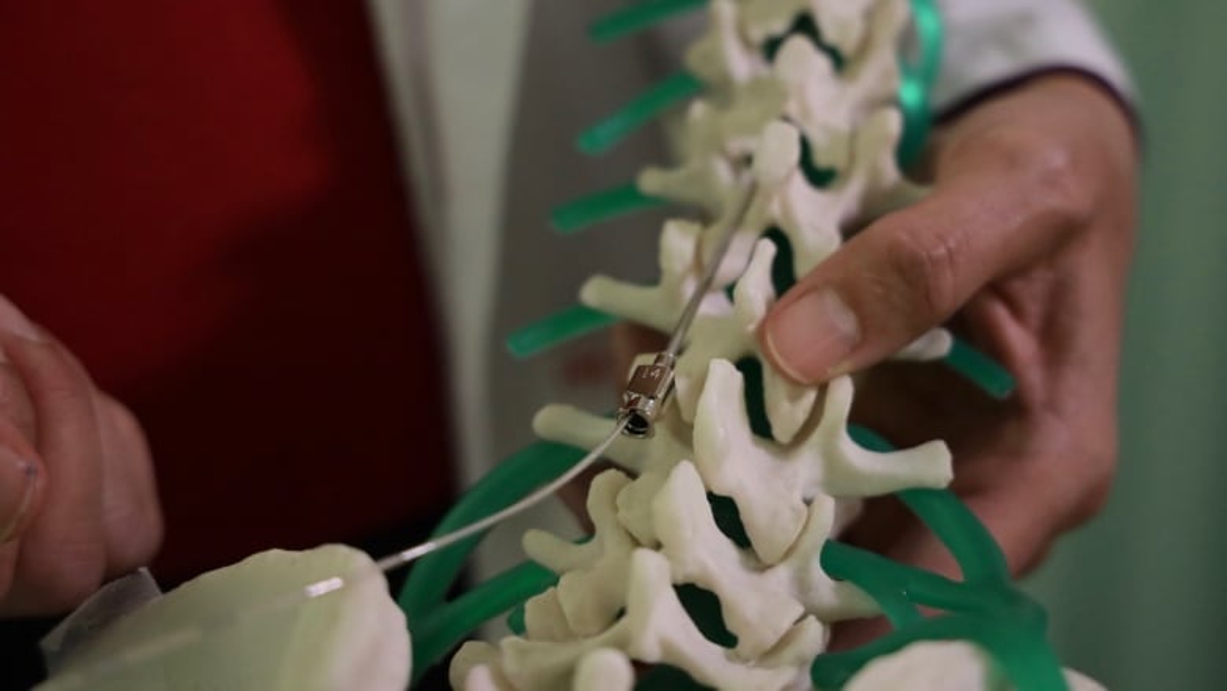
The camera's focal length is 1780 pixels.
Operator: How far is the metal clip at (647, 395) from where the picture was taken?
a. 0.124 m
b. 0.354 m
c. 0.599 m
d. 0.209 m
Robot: b.
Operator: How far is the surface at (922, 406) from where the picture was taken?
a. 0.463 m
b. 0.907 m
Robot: a.
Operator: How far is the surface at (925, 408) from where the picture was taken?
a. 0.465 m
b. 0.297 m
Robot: a.
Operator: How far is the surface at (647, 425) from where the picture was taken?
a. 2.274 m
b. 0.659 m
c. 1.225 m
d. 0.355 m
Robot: d.
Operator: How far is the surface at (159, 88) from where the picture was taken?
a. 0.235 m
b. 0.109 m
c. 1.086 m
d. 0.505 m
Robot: d.
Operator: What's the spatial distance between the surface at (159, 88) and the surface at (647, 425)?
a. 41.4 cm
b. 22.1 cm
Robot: b.
